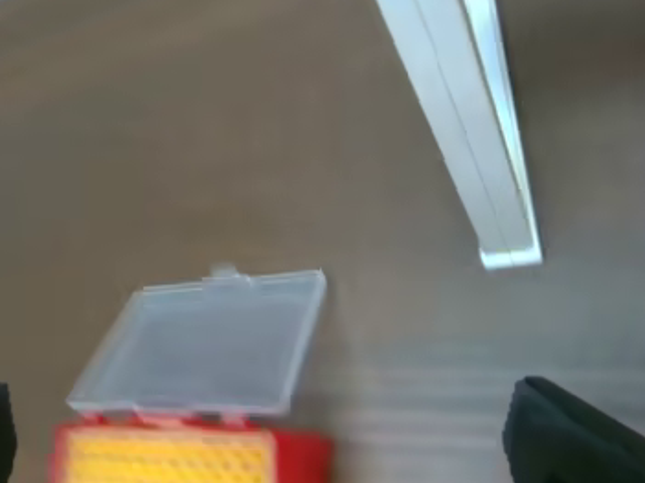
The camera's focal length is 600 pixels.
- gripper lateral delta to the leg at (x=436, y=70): right 5 cm
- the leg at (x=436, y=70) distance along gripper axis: 11 cm
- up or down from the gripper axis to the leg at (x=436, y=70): up
